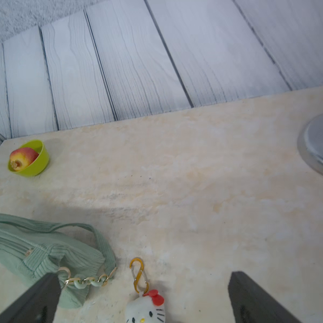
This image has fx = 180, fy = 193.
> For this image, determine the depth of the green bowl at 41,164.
I'd estimate 442 mm.
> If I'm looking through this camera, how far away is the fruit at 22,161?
Around 416 mm.
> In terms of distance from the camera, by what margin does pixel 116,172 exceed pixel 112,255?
My estimate is 110 mm.
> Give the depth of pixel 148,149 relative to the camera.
The depth is 434 mm.
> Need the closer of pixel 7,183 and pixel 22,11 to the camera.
That's pixel 22,11.
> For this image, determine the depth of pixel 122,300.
About 265 mm from the camera.
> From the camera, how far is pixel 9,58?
Pixel 9,58 sits about 432 mm away.
